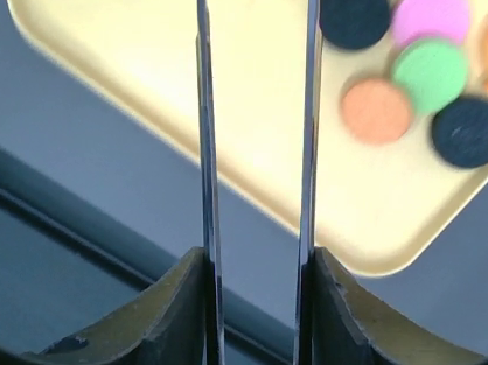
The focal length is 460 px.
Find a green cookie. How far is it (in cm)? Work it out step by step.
Pixel: (431, 68)
Endpoints: (406, 91), (461, 50)
Size in pixels = sqrt((461 - 406)^2 + (91 - 50)^2) = 69 px
True size: about 3.8 cm
Depth = focal length * true size / size in pixels = 460 * 3.8 / 69 = 25.3 cm
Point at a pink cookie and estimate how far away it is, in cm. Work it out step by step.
Pixel: (433, 9)
Endpoints: (393, 14), (469, 12)
Size in pixels = sqrt((469 - 393)^2 + (14 - 12)^2) = 76 px
True size: about 4.4 cm
Depth = focal length * true size / size in pixels = 460 * 4.4 / 76 = 26.6 cm
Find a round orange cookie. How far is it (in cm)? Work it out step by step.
Pixel: (374, 107)
Endpoints: (346, 93), (406, 131)
Size in pixels = sqrt((406 - 346)^2 + (131 - 93)^2) = 71 px
True size: about 4.4 cm
Depth = focal length * true size / size in pixels = 460 * 4.4 / 71 = 28.5 cm
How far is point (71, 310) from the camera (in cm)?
33.9
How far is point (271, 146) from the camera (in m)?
0.30
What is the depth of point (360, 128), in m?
0.28
